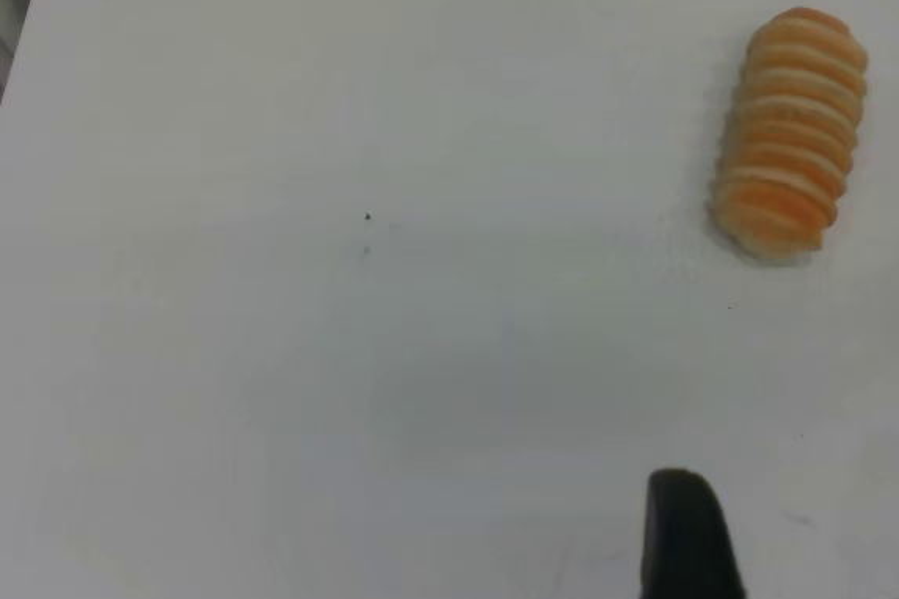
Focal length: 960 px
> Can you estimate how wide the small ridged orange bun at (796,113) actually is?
2.4 in.
